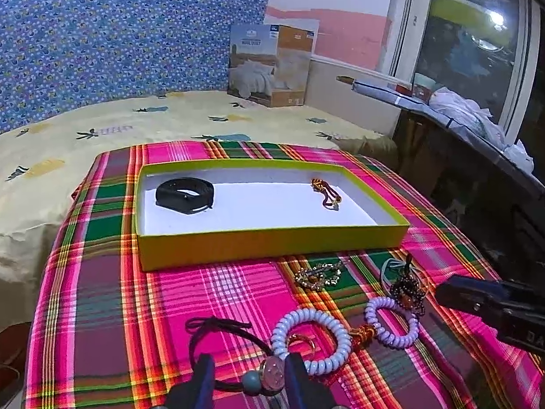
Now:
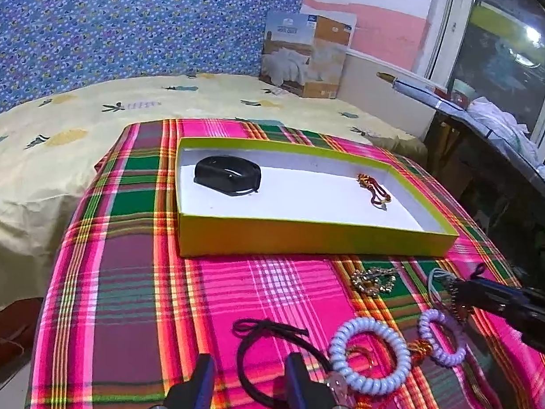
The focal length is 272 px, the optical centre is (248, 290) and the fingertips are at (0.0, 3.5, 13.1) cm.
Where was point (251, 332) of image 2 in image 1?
[200, 328]
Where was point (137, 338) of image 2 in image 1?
[108, 341]
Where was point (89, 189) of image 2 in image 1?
[66, 218]
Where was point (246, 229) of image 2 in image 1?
[198, 242]
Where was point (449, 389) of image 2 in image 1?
[400, 369]
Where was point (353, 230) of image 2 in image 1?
[300, 233]
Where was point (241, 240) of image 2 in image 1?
[194, 253]
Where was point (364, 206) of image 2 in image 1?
[316, 209]
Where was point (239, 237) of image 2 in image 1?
[192, 250]
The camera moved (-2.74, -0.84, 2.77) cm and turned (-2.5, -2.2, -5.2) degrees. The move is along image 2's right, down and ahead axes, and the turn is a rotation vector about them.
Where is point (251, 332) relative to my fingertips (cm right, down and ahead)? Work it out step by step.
Same point in image 1: (200, 328)
Lens distortion: small
With the camera's turn undone = (200, 328) rotated by (2.5, 2.2, 5.2) degrees = (208, 312)
Parallax in x = 208 - 251 = -43 px
Pixels from centre = 208 - 248 = -40 px
Depth = (focal length · move right - pixels from centre · move ahead) / parallax = (272 · (-2.74) - (-40) · 2.77) / (-43) = (-745.28 - (-110.8)) / (-43) = -634.48 / (-43) = 14.8 cm
Right of the camera = (x - centre x) · depth / focal length = (251 - 248) · 14.8 / 272 = 0.2 cm
Down from the camera = (y - centre y) · depth / focal length = (332 - 290) · 14.8 / 272 = 2.3 cm
Offset = (right, down, depth) - fingertips = (0.2, 2.3, 14.8) - (0.0, 3.5, 13.1) = (0.2, -1.2, 1.7) cm
Between the fingers? no
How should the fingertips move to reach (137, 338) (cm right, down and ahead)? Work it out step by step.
Same point in image 1: (108, 341)
Lens distortion: large, but it has little effect on this depth
With the camera's turn undone = (108, 341) rotated by (2.5, 2.2, 5.2) degrees = (118, 316)
Parallax in y = 316 - 338 = -22 px
Pixels from centre = 316 - 290 = 26 px
Depth = (focal length · move down - pixels from centre · move ahead) / parallax = (272 · (-0.84) - 26 · 2.77) / (-22) = (-228.48 - 72.02) / (-22) = -300.5 / (-22) = 13.7 cm
Right of the camera ≈ -6.0 cm
Down from the camera ≈ 2.6 cm
Offset = (right, down, depth) - fingertips = (-6.0, 2.6, 13.7) - (0.0, 3.5, 13.1) = (-6.0, -0.9, 0.6) cm
Between the fingers? no
